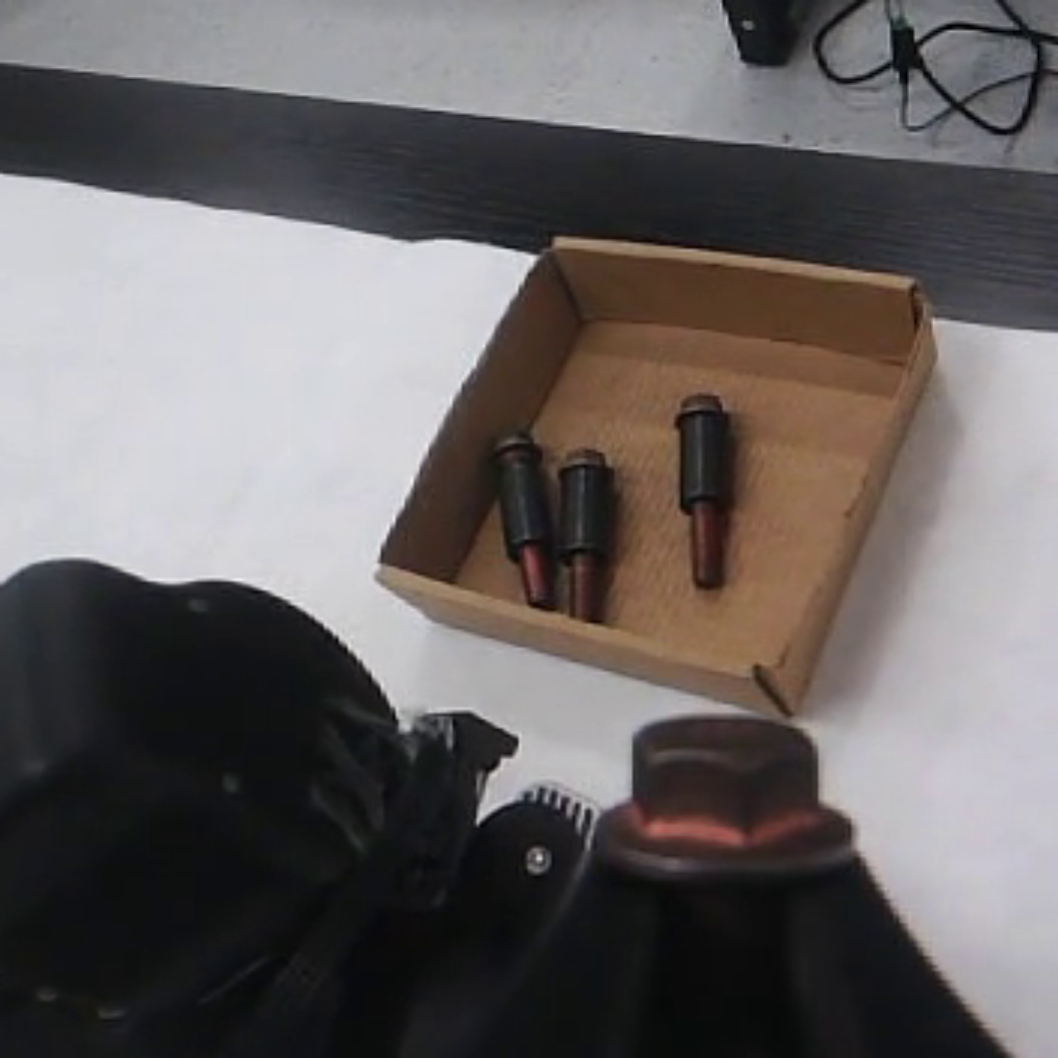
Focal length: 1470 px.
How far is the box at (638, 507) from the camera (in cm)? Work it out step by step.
Actual span ≈ 15.9 cm
Opposite edges: (578, 660), (736, 258)
Span in the image = sqrt((736 - 578)^2 + (660 - 258)^2) = 432 px
Distance from the camera = focal length * actual span / span in the image = 1470 * 15.9 / 432 = 54.1 cm
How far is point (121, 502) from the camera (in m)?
0.626
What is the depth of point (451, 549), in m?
0.546
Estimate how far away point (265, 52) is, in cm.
196.2
